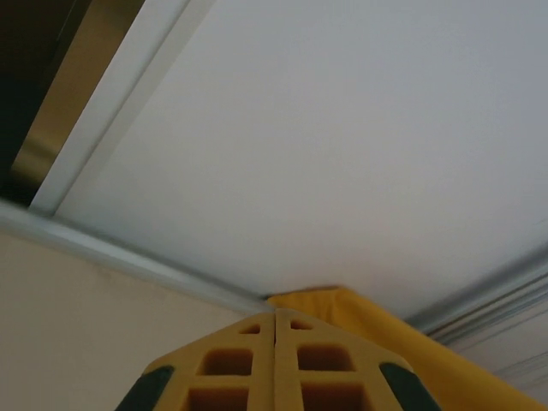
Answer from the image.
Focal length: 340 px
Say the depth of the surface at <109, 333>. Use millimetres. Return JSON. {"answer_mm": 466}
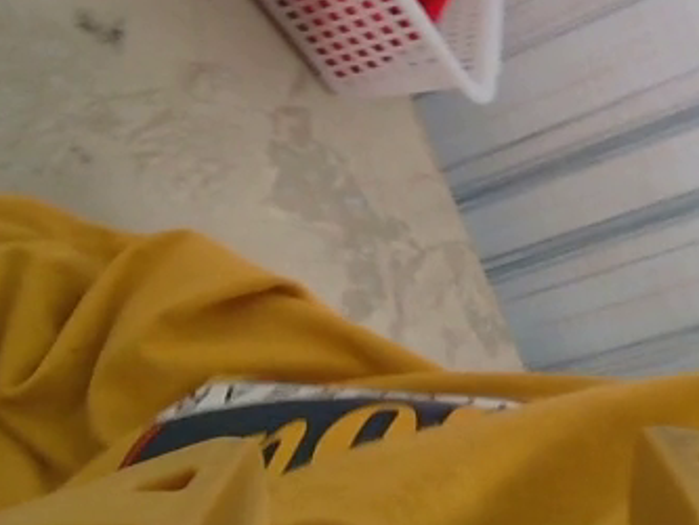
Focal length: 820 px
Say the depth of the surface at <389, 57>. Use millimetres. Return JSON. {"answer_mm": 518}
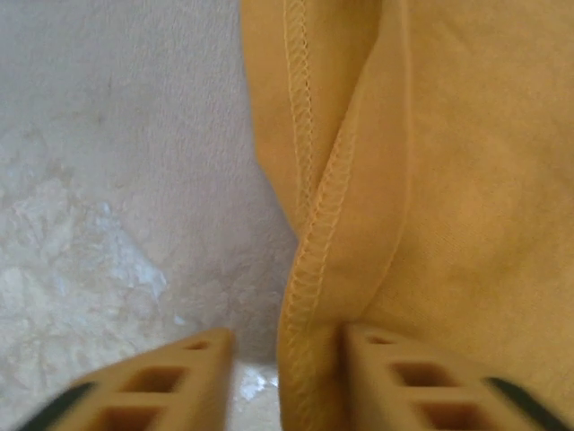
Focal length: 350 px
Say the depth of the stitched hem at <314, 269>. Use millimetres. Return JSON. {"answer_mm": 81}
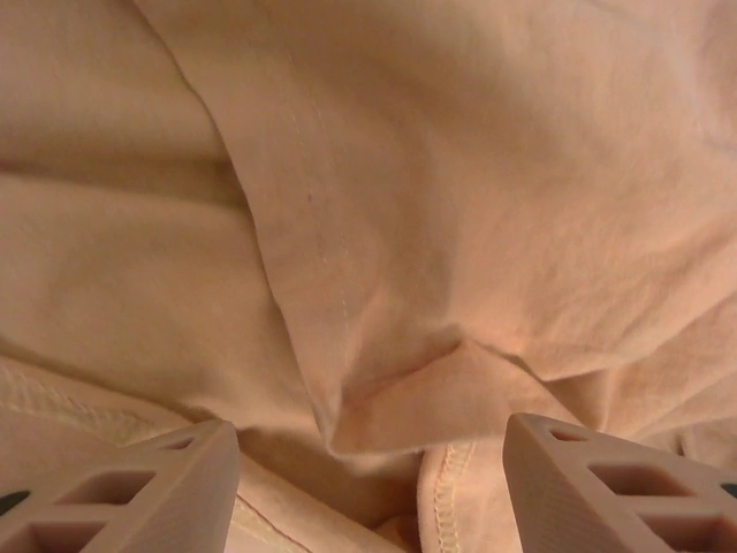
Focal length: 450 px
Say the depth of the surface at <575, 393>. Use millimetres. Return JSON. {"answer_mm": 149}
